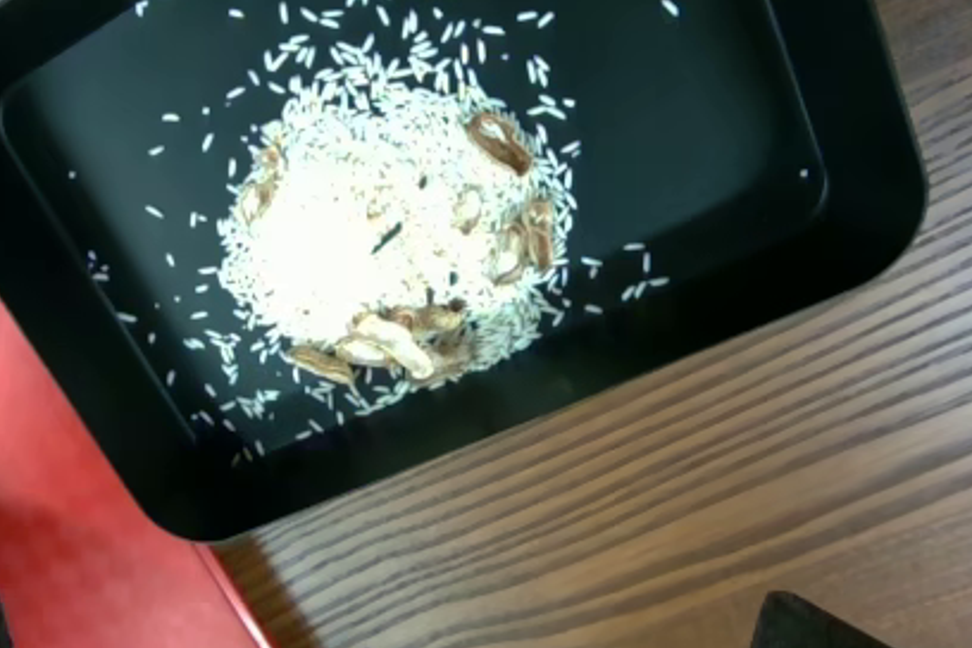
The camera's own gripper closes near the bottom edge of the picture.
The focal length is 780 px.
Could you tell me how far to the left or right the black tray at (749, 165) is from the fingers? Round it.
I'd say 12 cm right.

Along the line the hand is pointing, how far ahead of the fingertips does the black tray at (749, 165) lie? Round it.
Looks like 18 cm.

